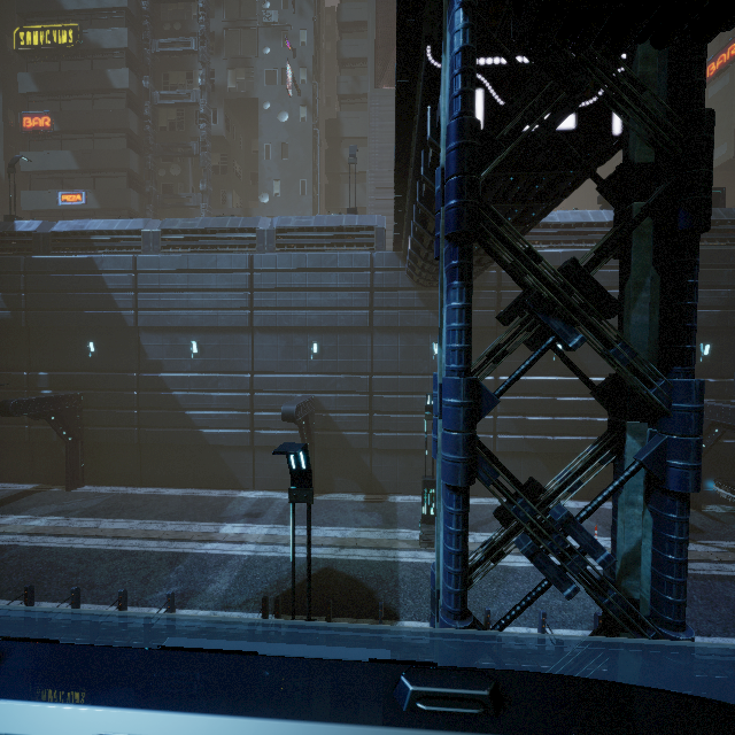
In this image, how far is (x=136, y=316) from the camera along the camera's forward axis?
1877cm

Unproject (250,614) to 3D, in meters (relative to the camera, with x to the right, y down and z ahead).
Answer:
(-3.11, 6.61, 9.81)

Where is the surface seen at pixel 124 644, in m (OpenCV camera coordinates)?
(-5.25, 5.99, 7.94)

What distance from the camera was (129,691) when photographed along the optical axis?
188 cm

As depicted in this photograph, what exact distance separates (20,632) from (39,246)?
1906 centimetres

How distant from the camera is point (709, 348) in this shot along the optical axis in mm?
17031

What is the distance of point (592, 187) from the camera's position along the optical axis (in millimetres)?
48594

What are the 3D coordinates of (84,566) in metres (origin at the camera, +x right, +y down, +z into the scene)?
(-9.23, 6.50, 11.98)

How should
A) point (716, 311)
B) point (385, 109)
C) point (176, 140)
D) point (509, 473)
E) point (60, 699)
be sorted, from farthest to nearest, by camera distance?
point (176, 140)
point (385, 109)
point (716, 311)
point (509, 473)
point (60, 699)

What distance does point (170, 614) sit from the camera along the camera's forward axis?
8.70 metres

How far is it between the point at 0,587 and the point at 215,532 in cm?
604

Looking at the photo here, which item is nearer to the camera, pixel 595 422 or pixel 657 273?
pixel 657 273

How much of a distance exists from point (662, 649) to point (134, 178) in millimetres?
38328

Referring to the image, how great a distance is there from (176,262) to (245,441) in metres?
9.62

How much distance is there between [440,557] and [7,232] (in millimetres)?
26468

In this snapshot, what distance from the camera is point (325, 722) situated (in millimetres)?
1724

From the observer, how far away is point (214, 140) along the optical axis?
31469 millimetres

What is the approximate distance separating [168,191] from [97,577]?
100 ft

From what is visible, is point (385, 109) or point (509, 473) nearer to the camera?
point (509, 473)

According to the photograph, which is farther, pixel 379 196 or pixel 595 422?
pixel 379 196

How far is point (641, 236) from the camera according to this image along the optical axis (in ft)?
16.4

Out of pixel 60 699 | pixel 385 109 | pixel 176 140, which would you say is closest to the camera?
pixel 60 699

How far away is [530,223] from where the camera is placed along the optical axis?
28.9ft
